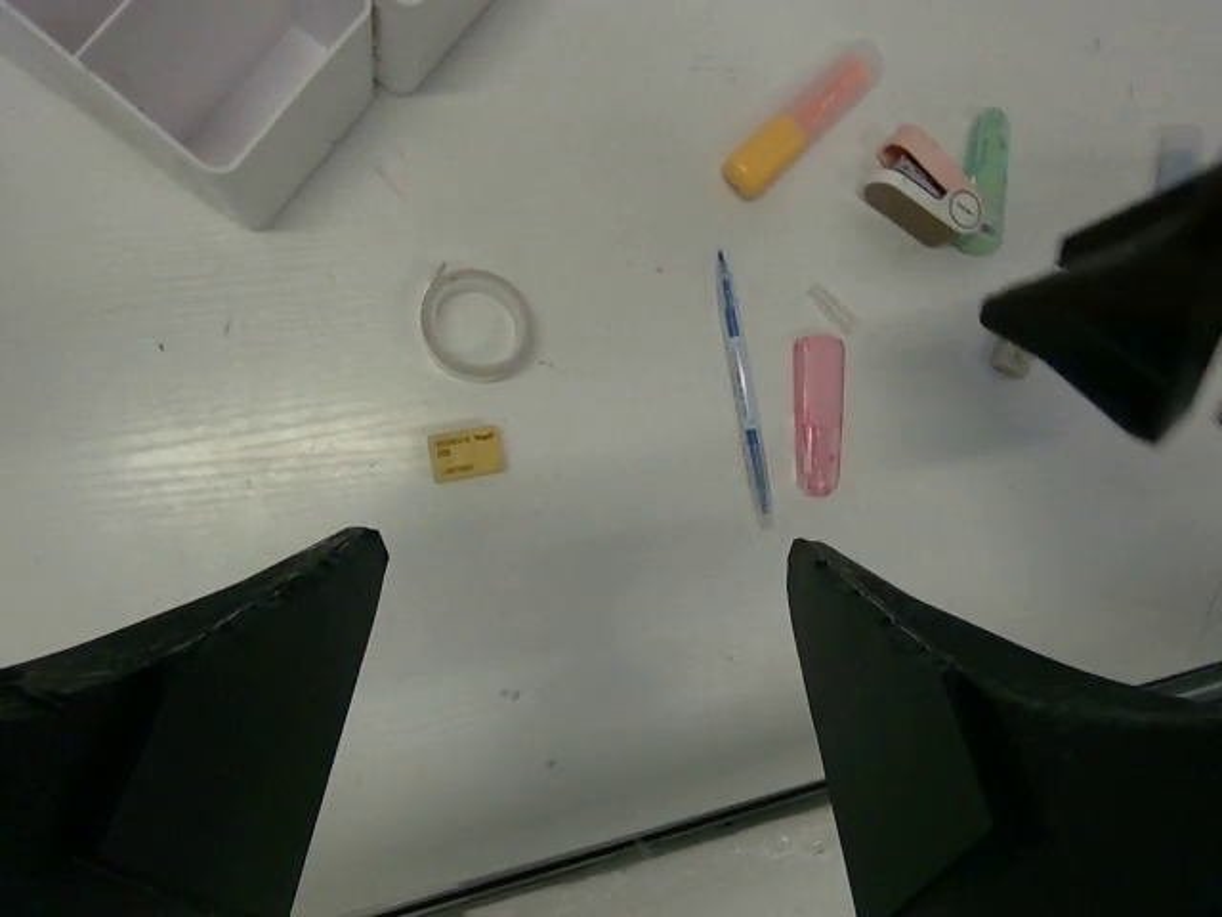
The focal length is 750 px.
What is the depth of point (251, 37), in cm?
30.9
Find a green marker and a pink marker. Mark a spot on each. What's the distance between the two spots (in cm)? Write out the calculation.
Green marker: at (986, 161), depth ≈ 42.5 cm
Pink marker: at (821, 352), depth ≈ 39.6 cm
Gap across the image ≈ 15.4 cm
Depth gap = 42.5 − 39.6 = 2.9 cm
Distance = √(gap across the image² + depth gap²) = √(15.4² + 2.9²) = 15.7 cm
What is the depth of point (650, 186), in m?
0.383
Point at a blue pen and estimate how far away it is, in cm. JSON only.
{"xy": [732, 325], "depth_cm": 38.9}
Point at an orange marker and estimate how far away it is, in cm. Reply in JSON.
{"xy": [778, 144], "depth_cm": 38.3}
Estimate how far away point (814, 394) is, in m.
0.395
